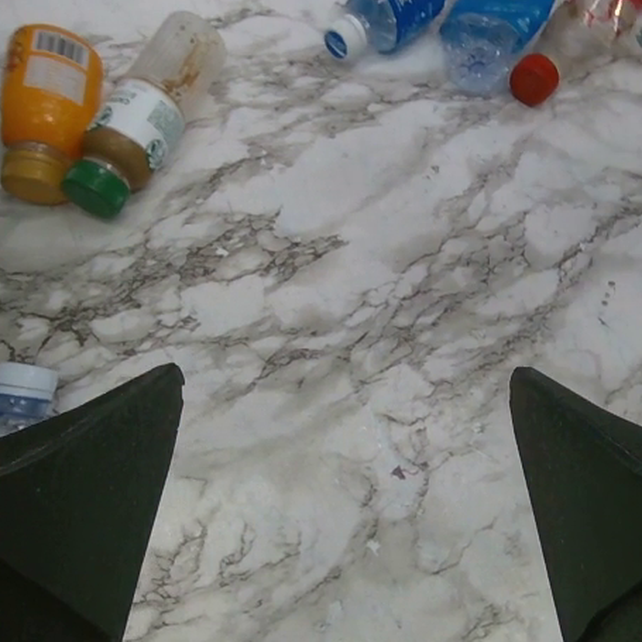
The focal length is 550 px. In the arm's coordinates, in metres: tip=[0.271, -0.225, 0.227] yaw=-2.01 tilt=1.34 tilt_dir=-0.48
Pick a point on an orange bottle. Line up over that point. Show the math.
Orange bottle: pixel (50, 99)
Spot straight below the gripper: (310, 495)
Error right in the image ≈ -0.187 m
Error up in the image ≈ 0.241 m
Image right, in the arm's axes = (cos(yaw), sin(yaw)) = (cos(-2.01), sin(-2.01)) = (-0.425, -0.905)
Image up, in the arm's axes = (-sin(yaw), cos(yaw)) = (0.905, -0.425)
Move = error right * image right + error up * image up = -0.187 * (-0.425, -0.905) + 0.241 * (0.905, -0.425) = (0.298, 0.067) m
Goal = tip + move = (0.271, -0.225) + (0.298, 0.067) = (0.569, -0.158) m
Distance to move = sqrt(0.298^2 + 0.067^2) = 0.305 m
Lined up already (within 0.02 m)? 0.305 >= 0.02, so no
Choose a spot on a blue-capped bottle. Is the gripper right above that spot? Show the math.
Blue-capped bottle: pixel (493, 24)
Spot straight below the gripper: (310, 495)
Error right in the image ≈ 0.136 m
Error up in the image ≈ 0.380 m
Image right, in the arm's axes = (cos(yaw), sin(yaw)) = (cos(-2.01), sin(-2.01)) = (-0.425, -0.905)
Image up, in the arm's axes = (-sin(yaw), cos(yaw)) = (0.905, -0.425)
Move = error right * image right + error up * image up = 0.136 * (-0.425, -0.905) + 0.380 * (0.905, -0.425) = (0.286, -0.285) m
Goal = tip + move = (0.271, -0.225) + (0.286, -0.285) = (0.557, -0.510) m
Distance to move = sqrt(0.286^2 + (-0.285)^2) = 0.404 m
Lined up (within 0.02 m)? 0.404 >= 0.02, so no
